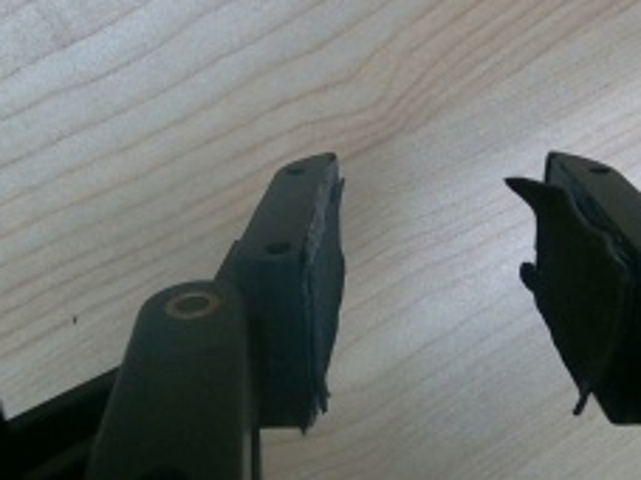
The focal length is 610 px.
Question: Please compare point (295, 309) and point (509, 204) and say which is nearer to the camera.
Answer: point (295, 309)

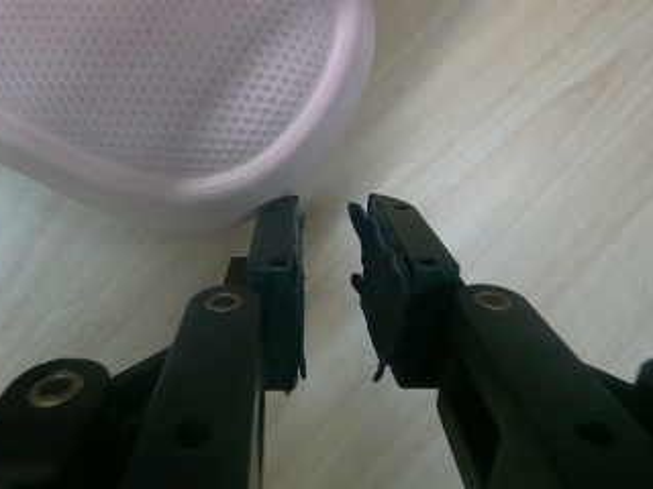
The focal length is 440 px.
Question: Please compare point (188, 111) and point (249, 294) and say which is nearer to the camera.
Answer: point (249, 294)

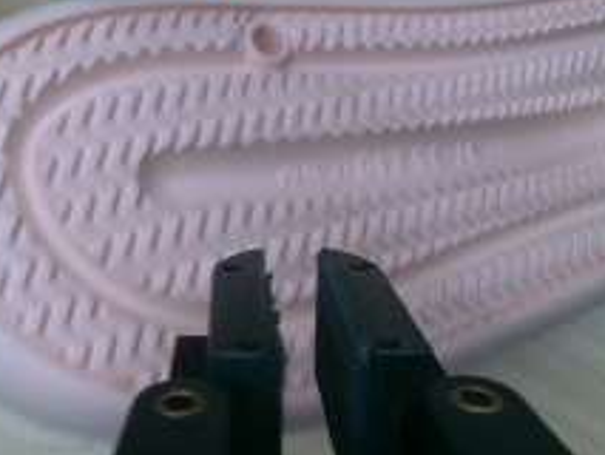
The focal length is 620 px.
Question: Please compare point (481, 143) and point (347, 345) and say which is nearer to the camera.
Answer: point (347, 345)

